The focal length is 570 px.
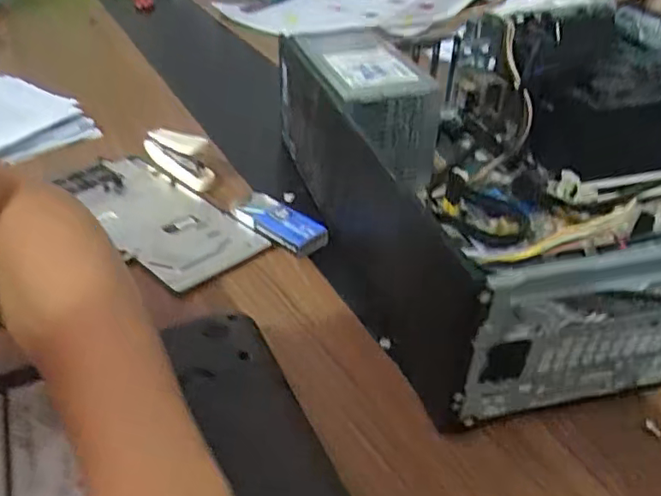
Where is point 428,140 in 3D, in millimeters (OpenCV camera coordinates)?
(76, -83, 470)

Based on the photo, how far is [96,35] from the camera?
0.970 meters

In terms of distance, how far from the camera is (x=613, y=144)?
49.7cm

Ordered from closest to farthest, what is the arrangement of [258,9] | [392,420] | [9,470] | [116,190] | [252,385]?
[9,470], [252,385], [392,420], [116,190], [258,9]

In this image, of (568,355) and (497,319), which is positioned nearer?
(497,319)

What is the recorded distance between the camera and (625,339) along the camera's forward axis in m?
0.288

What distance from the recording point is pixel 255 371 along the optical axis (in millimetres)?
283

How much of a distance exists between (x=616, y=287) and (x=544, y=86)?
30.7 centimetres

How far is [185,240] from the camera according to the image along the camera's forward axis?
1.411 feet

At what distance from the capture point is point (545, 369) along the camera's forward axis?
282 mm

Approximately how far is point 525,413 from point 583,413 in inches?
1.23

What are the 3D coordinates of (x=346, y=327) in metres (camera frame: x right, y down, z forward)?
(0.009, 0.050, 0.355)

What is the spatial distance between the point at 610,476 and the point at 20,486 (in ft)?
0.895

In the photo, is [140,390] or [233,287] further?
[233,287]

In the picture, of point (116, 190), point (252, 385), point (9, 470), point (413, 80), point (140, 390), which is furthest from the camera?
point (116, 190)

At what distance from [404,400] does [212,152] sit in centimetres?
31.9

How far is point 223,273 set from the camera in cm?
40.0

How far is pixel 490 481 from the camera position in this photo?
27.7 centimetres

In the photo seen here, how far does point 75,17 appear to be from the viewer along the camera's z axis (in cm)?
102.0

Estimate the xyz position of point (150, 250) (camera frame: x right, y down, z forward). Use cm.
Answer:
(-13.3, 0.2, 41.1)

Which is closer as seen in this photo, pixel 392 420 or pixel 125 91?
pixel 392 420

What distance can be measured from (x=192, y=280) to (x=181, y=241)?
0.050 m

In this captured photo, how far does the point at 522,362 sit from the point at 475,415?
0.039 metres
